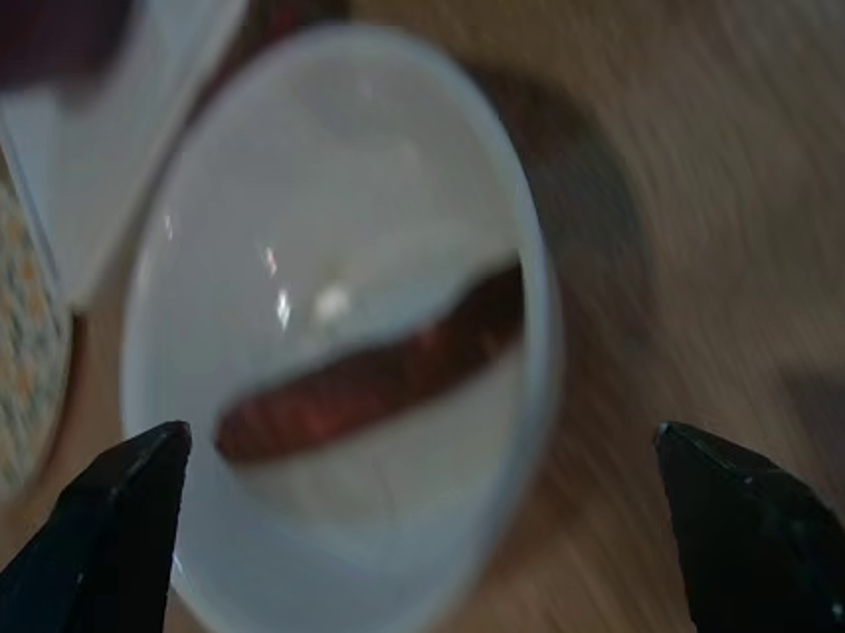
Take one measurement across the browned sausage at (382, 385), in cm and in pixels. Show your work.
Actual size ≈ 1.8 cm
Opposite edges: (364, 348), (397, 414)
Size in the image = √((397 - 364)² + (414 - 348)²) = 74 px
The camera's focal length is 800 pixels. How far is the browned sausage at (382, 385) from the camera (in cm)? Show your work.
Depth = focal length · actual size / size in the image = 800 · 1.8 / 74 = 19.5 cm
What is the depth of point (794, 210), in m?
0.156
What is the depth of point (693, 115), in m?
0.171
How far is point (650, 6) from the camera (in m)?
0.179
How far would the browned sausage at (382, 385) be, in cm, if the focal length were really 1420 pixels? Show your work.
Depth = focal length · actual size / size in the image = 1420 · 1.8 / 74 = 34.5 cm
